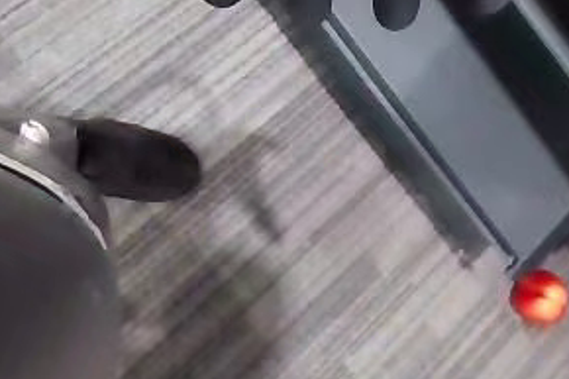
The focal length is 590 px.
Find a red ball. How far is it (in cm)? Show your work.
Location: (540, 297)
Opposite edges: (521, 318), (560, 279)
Span in the image = √((560 - 521)² + (318 - 279)²) = 55 px
Actual span ≈ 5.8 cm
Depth = focal length × actual span / span in the image = 590 × 5.8 / 55 = 62.2 cm
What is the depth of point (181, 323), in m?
0.557
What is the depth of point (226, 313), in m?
0.569
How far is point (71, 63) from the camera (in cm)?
53.3
